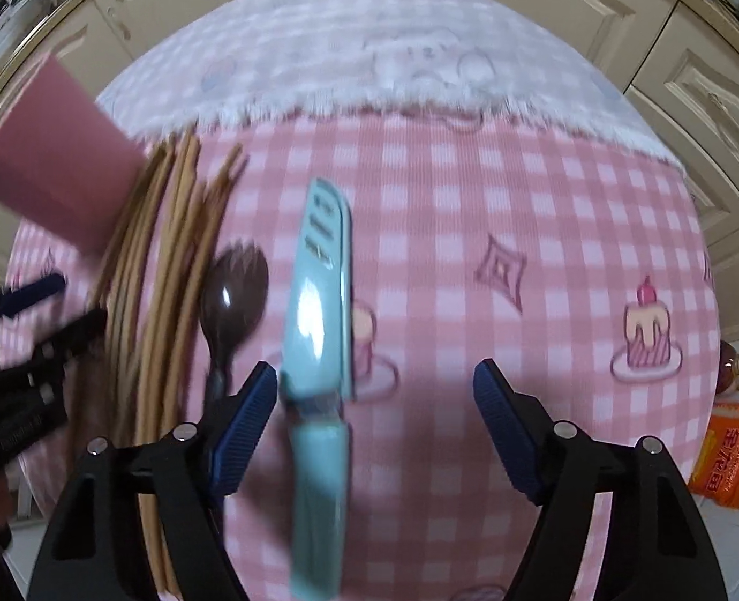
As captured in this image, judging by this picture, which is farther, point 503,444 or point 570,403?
point 570,403

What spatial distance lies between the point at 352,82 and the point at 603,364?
0.20 metres

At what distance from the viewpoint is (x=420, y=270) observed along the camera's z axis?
0.447 ft

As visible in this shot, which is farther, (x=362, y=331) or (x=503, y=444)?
(x=362, y=331)

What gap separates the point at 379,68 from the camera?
0.523 feet

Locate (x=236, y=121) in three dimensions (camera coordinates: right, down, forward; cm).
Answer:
(-7.7, -10.2, 16.0)

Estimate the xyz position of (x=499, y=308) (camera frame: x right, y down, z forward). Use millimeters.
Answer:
(54, 4, 130)

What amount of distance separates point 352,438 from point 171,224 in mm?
137

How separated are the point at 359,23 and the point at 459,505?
289mm

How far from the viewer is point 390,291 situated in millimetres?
136

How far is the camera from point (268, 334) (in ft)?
0.45

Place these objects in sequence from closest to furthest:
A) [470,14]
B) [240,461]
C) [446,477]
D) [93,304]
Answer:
[240,461], [446,477], [93,304], [470,14]

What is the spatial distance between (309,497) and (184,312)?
9.6 centimetres

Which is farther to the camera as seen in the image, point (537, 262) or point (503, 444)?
point (537, 262)

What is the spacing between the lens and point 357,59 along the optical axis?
163 millimetres

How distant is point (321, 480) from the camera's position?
11.5 centimetres

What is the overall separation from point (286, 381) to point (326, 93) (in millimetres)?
151

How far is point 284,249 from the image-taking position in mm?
143

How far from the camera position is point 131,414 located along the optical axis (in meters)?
0.13

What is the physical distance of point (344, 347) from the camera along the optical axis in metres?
0.13

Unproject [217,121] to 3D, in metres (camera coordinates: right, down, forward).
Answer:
(-0.093, -0.106, 0.163)

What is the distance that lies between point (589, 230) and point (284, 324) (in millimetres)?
150

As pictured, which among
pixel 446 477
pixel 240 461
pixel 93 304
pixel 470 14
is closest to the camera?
pixel 240 461
